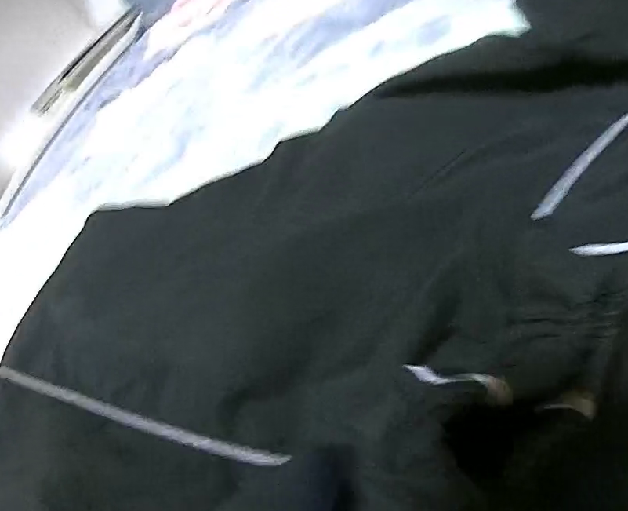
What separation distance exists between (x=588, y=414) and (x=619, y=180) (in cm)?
8.3

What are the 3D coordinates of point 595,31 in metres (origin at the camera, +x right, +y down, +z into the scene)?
(0.111, -0.103, 0.167)

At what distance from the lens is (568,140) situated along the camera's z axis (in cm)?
15.9

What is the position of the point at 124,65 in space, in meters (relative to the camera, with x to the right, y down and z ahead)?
(-0.366, -0.356, 0.805)

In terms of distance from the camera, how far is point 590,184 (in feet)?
0.468

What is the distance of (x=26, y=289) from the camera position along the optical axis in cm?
47.6

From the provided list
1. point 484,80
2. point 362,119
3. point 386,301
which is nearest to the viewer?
point 386,301

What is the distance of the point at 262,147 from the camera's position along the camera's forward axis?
30.5cm

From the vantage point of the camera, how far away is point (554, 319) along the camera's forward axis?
119mm

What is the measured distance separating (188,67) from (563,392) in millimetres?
557

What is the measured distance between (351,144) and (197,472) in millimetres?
151

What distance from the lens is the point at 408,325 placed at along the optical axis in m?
0.137

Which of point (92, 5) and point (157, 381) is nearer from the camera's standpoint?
point (157, 381)

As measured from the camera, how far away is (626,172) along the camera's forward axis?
0.137 m

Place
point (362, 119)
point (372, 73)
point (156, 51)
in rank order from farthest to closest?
point (156, 51), point (372, 73), point (362, 119)

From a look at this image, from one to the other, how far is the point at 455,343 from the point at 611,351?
0.044 metres

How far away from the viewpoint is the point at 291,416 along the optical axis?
14.2cm

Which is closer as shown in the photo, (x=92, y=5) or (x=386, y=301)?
(x=386, y=301)

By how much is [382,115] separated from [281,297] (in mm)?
106

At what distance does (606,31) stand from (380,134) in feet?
0.364

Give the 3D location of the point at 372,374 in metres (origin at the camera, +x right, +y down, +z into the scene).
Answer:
(0.016, 0.034, 0.135)

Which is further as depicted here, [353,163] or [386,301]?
[353,163]

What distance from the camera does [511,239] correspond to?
0.146 meters
